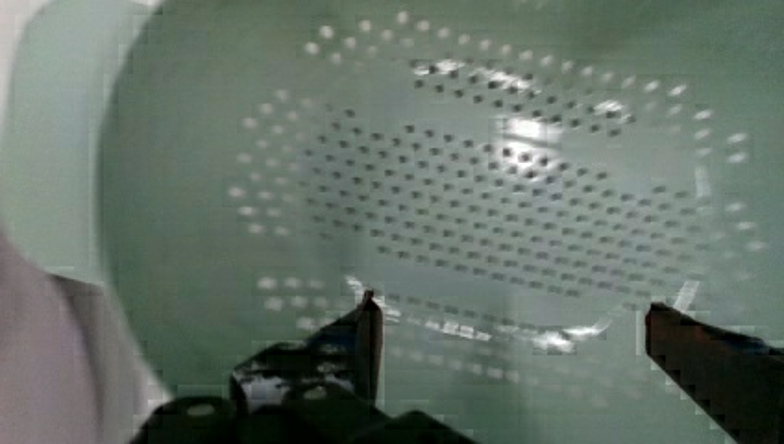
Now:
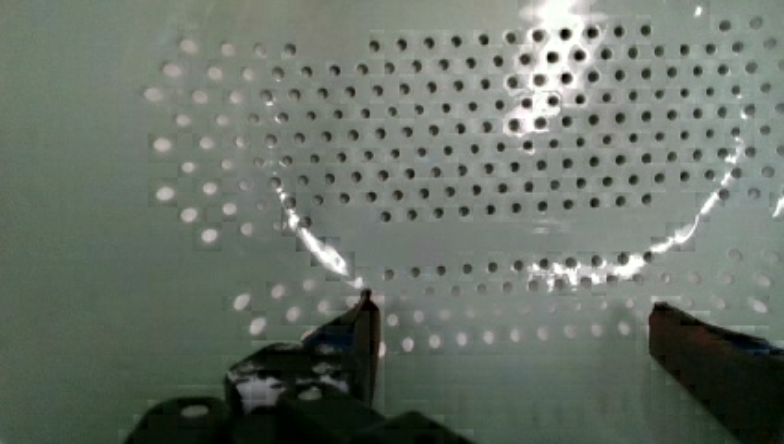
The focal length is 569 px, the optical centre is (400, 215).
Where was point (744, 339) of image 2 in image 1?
on the gripper
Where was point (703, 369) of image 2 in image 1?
on the gripper
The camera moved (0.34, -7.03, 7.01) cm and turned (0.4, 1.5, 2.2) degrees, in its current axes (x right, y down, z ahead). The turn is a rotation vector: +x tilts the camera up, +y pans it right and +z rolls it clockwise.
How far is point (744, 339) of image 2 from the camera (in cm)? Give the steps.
In image 1: it moves with the camera, so can't triangulate
Depth by eye ≈ 13.3 cm
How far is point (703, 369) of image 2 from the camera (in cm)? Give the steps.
In image 1: it moves with the camera, so can't triangulate
Depth by eye ≈ 14.3 cm
